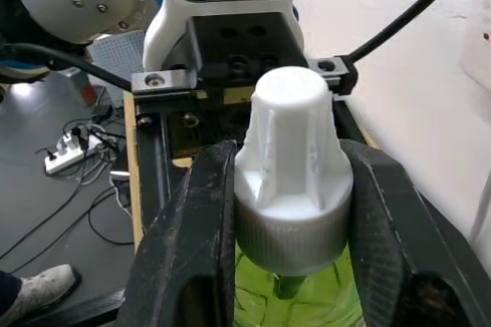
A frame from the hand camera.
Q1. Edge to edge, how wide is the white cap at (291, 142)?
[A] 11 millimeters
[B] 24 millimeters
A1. B

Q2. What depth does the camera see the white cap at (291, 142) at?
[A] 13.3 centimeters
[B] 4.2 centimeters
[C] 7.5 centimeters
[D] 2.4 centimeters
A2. C

